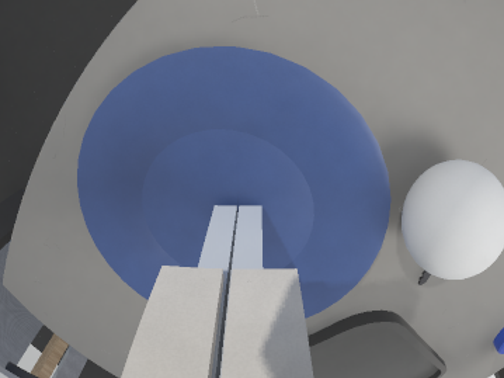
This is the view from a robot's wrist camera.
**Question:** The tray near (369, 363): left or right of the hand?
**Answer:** right

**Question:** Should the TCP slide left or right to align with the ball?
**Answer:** right

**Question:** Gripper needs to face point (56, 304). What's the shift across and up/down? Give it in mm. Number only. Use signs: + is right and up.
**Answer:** [-208, -134]

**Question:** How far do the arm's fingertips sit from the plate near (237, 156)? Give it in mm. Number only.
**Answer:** 30

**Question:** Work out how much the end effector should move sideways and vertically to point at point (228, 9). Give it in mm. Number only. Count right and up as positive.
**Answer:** [-3, 97]

